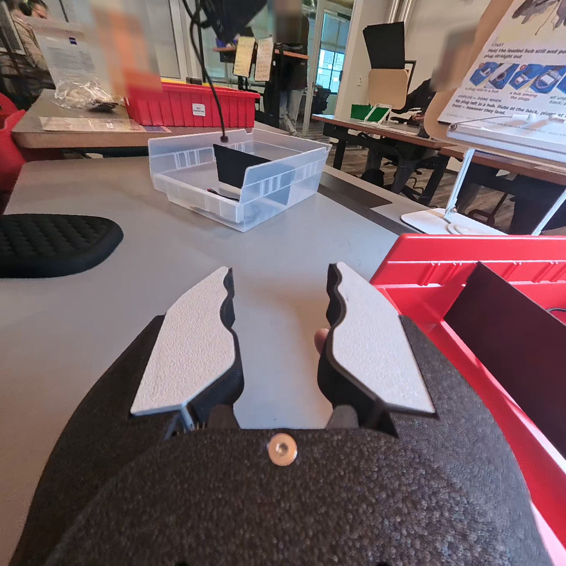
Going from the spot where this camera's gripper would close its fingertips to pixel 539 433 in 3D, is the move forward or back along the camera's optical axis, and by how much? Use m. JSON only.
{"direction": "forward", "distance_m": 0.039}

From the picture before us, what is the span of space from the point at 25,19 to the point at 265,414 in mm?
1605

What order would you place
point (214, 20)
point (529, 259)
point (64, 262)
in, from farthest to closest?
1. point (214, 20)
2. point (64, 262)
3. point (529, 259)

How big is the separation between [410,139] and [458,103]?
1386 millimetres

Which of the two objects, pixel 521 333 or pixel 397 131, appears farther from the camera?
pixel 397 131

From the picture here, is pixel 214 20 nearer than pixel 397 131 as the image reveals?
Yes

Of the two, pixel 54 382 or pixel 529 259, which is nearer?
pixel 54 382

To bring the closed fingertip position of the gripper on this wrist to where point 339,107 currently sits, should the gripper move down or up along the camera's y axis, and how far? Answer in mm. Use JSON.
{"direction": "up", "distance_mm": 3416}

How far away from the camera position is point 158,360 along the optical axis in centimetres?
7.3

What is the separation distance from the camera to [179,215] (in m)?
0.418

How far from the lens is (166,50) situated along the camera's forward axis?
474.0cm

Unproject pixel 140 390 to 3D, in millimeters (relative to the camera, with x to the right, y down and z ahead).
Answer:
(-39, 29, 65)

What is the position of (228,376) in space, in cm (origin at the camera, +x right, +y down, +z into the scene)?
(-1.6, 2.7, 6.9)

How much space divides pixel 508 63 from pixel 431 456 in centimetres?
55.0

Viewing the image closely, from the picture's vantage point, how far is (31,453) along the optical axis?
14.9 centimetres

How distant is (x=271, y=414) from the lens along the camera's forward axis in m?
0.180

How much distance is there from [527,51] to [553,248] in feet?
1.031

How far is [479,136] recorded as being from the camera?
35.8 cm

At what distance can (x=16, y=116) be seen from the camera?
2.182 feet

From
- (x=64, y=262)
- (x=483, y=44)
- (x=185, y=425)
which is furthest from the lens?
(x=483, y=44)

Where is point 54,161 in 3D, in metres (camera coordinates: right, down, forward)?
(-0.548, -0.291, 0.570)

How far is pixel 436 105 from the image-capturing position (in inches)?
16.49

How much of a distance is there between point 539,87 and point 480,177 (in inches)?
52.67

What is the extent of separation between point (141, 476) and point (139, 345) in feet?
0.137

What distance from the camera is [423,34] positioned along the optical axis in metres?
3.668

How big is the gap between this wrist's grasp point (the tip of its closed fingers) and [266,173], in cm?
26.4

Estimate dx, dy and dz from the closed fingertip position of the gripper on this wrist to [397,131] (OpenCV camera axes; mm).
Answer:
(807, -1057, 1524)
